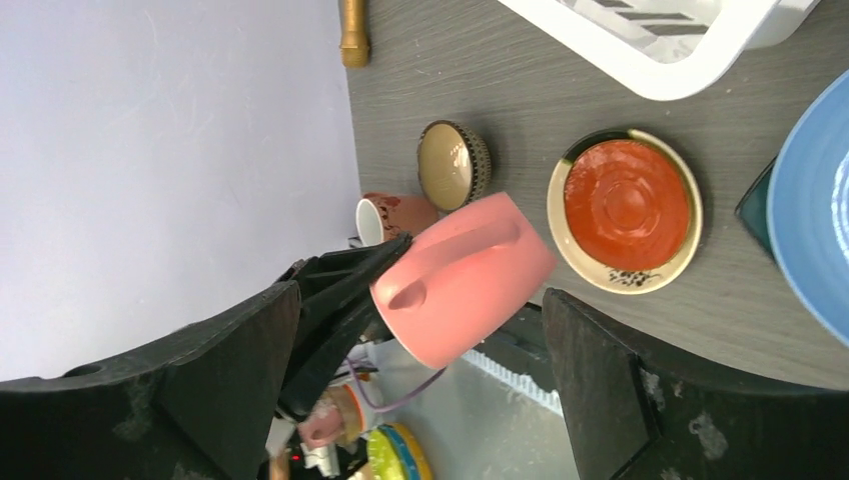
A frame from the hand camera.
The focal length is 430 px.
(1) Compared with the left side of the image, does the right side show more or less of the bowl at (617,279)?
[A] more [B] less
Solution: [A]
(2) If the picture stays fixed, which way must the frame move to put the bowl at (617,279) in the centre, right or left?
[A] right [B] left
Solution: [A]
